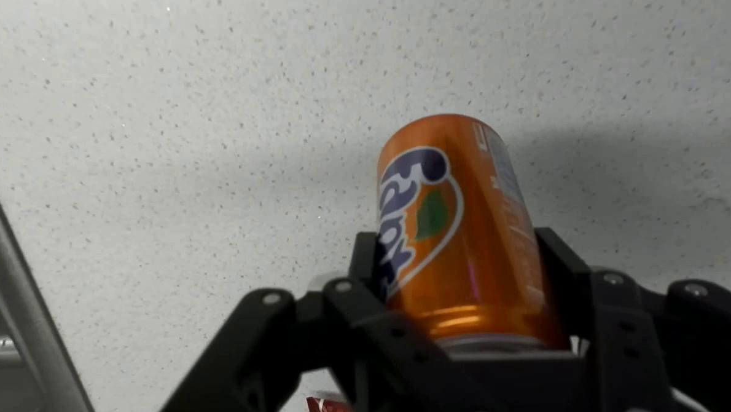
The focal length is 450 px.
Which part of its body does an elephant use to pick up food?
An elephant uses its trunk to pick up food.
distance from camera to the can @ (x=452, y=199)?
5.6 inches
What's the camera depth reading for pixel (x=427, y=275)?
5.0 inches
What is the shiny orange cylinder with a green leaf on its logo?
It is a can of Fanta.
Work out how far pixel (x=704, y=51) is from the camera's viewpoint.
10.4 inches
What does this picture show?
A black gripper is around an orange Fanta can above a pale speckled surface.
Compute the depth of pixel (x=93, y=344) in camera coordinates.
15.2 inches
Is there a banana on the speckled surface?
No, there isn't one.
